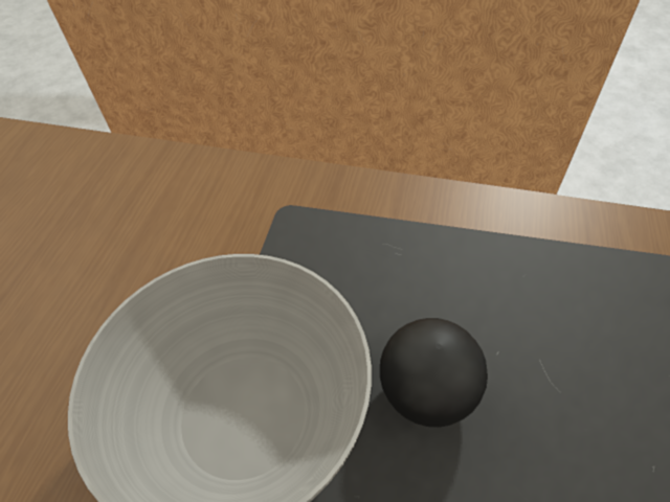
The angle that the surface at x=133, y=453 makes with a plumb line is 38°.
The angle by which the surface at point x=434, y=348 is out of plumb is 84°.
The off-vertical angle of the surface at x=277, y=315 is 38°.
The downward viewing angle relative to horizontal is 52°.
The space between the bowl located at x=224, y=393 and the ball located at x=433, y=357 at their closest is 13 mm.
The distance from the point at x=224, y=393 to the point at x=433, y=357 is 125 mm.
